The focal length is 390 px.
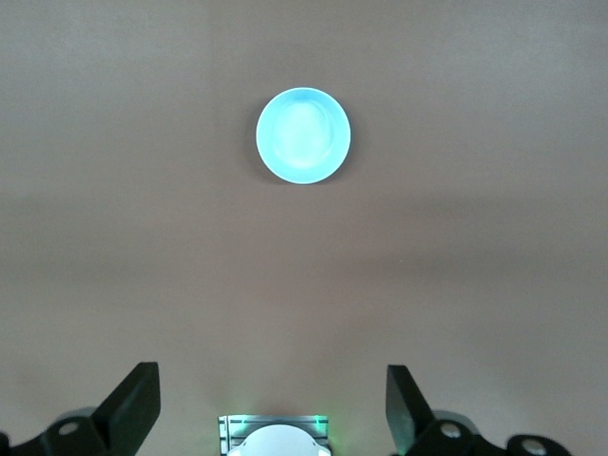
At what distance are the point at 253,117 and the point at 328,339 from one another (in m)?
0.369

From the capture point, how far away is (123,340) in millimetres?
623

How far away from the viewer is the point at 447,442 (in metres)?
0.099

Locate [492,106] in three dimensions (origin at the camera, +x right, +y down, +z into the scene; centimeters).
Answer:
(25.9, -16.8, 53.1)

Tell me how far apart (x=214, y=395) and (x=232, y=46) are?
55.3 cm

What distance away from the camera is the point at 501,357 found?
2.152 feet

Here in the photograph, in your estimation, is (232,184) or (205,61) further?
(232,184)

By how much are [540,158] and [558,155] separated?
0.026m

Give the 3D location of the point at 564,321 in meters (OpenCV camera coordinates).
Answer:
(0.434, 0.157, 0.638)

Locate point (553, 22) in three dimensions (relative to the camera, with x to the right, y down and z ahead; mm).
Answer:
(323, -267, 501)

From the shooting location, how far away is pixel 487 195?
56.9 cm

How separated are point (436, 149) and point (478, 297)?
0.254m

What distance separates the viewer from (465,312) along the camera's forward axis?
62.8cm

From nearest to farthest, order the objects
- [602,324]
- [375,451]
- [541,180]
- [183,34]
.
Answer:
[183,34] < [541,180] < [602,324] < [375,451]

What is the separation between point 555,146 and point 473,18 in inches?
8.45

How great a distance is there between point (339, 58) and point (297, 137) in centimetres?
11.6

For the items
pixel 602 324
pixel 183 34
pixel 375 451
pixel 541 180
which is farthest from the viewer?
pixel 375 451

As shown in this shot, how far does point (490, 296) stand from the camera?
2.034 ft

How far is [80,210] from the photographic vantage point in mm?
555

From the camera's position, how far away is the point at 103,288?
0.594m

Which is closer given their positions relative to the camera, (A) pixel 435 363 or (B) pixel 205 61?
(B) pixel 205 61

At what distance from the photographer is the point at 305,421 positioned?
686mm

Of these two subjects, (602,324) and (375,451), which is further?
(375,451)
